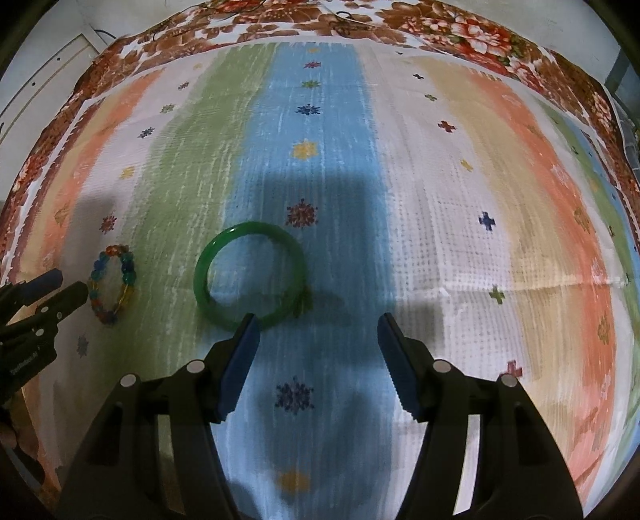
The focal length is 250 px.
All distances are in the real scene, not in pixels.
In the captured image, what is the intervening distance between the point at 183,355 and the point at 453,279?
18.5cm

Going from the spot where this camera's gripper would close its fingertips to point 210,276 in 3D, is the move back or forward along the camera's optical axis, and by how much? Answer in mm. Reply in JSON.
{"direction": "forward", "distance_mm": 23}

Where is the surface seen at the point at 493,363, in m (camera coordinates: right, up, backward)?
(0.117, -0.071, -0.125)

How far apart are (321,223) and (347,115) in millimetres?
122

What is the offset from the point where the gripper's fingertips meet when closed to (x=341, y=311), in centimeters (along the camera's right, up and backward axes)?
(1.1, 0.6, -1.4)

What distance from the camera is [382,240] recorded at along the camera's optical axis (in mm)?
159

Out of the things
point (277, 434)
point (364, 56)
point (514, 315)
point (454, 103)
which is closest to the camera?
point (277, 434)

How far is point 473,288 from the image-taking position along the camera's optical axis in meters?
0.144

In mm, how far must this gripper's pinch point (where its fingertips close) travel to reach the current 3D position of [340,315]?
17

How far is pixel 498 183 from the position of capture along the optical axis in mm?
179

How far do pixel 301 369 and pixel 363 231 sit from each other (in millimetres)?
97

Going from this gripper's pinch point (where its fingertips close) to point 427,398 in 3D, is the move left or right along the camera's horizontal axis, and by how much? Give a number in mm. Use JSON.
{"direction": "right", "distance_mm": 33}

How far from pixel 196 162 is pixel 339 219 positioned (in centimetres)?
14.1

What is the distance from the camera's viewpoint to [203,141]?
0.656 ft

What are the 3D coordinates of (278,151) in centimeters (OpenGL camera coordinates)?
(-3.5, 9.0, -19.0)

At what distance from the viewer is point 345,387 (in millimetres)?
127

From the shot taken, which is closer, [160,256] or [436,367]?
[436,367]

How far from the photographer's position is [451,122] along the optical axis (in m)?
0.209

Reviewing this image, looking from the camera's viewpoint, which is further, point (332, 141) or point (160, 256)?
point (332, 141)

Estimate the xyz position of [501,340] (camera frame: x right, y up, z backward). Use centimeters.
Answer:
(12.7, -5.7, -13.0)

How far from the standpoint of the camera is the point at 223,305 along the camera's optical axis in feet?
0.476

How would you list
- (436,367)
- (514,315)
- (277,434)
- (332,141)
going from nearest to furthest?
1. (436,367)
2. (277,434)
3. (514,315)
4. (332,141)

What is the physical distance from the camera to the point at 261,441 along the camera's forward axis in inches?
4.47

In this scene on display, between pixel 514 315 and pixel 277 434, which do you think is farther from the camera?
pixel 514 315

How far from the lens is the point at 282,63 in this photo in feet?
0.842

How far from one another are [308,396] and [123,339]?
0.142 m

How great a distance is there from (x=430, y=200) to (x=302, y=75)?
0.221 m
